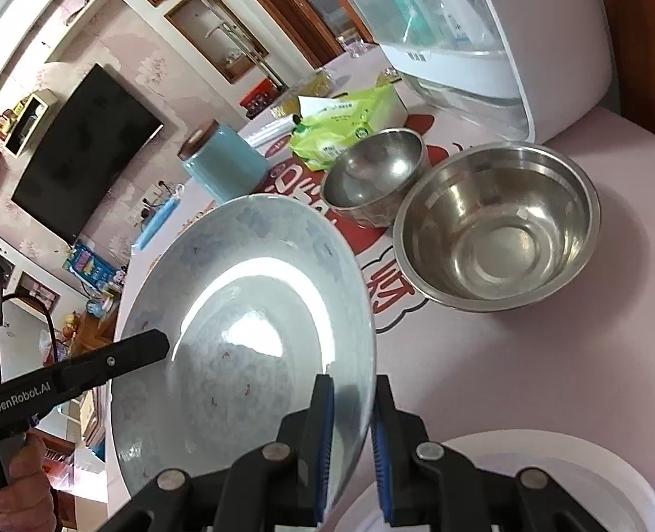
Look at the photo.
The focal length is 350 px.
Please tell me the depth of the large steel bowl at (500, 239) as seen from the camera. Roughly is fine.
25cm
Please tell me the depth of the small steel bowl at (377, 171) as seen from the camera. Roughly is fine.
33cm
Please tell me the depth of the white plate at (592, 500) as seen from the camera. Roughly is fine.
12cm
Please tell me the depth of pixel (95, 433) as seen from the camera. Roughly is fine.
100cm
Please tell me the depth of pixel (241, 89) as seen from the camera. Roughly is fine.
178cm
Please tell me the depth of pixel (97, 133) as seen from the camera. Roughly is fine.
165cm
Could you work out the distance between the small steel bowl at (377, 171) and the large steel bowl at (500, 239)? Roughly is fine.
14cm
